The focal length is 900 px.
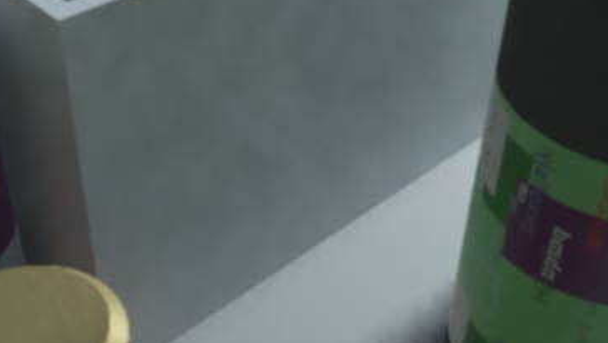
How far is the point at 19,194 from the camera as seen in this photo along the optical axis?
0.364m

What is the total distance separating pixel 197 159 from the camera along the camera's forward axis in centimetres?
34.8

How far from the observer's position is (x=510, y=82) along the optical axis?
26.7 centimetres

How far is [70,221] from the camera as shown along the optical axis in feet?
1.096
